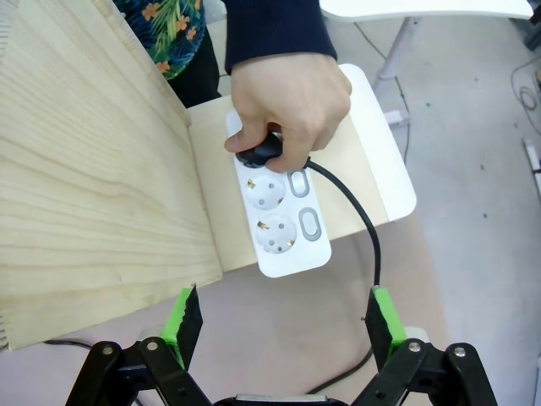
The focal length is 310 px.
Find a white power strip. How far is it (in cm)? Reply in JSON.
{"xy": [290, 240], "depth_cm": 28.4}
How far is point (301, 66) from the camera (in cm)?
19.7
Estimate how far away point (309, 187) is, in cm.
29.4
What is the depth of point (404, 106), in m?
1.346
